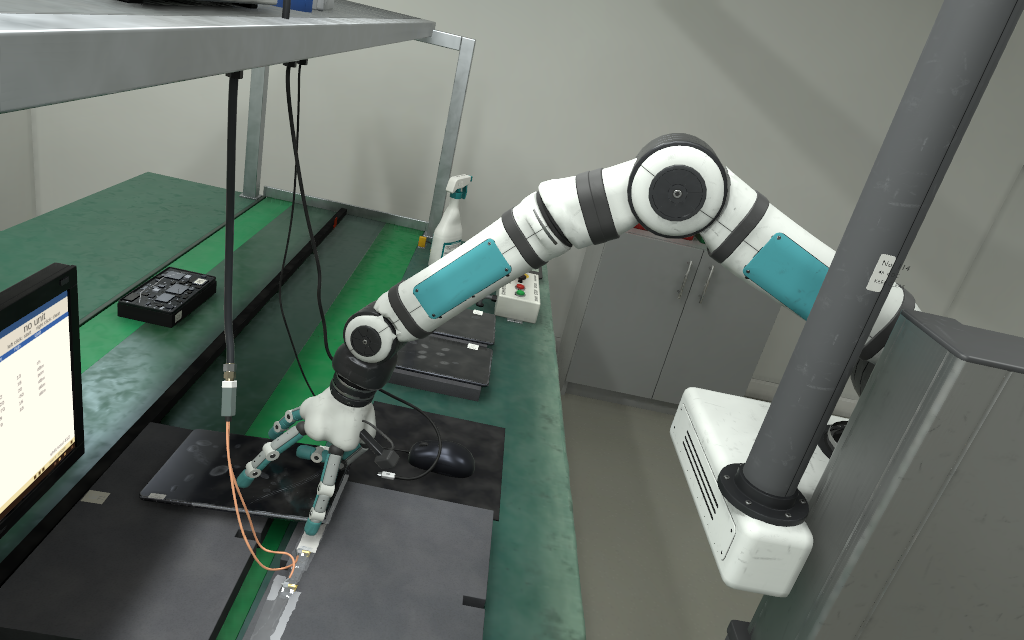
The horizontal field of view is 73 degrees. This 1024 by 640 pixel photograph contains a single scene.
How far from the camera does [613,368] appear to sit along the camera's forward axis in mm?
3036

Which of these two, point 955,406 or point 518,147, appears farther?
point 518,147

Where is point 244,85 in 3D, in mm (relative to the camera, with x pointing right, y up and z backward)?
(-1159, 1016, -2983)

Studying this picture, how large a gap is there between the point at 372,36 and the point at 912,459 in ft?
3.358

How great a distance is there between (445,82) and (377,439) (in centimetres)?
217.6

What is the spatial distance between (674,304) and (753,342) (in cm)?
39.8

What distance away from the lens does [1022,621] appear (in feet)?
2.107

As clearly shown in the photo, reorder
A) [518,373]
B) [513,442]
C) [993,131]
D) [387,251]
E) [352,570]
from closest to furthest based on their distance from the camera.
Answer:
[352,570]
[513,442]
[518,373]
[387,251]
[993,131]

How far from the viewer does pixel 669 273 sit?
9.371 feet

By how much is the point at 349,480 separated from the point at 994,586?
81.4cm

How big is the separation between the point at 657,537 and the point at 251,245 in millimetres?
1602

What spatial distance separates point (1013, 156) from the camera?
306.3cm

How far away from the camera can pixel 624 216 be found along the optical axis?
29.02 inches

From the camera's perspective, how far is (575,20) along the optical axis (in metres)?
2.864

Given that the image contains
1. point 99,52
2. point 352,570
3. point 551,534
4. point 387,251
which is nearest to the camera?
point 99,52

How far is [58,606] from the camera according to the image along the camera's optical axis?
0.734 meters

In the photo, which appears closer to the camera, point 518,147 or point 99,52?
point 99,52

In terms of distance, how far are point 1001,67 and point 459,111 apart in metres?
2.427

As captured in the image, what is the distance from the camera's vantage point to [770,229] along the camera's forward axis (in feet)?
2.336

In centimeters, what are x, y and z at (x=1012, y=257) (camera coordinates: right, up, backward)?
(220.1, 27.5, -302.8)

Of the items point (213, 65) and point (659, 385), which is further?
point (659, 385)

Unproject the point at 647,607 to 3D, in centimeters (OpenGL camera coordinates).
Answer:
(40.2, -85.3, -204.3)

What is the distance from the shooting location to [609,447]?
2803mm
